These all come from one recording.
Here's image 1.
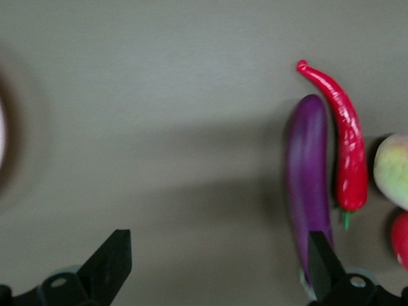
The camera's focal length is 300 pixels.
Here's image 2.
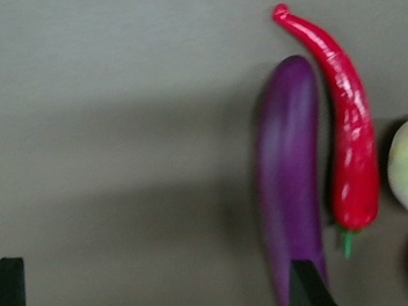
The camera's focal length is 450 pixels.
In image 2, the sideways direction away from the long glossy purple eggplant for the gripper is left.
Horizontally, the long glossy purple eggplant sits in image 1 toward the right.
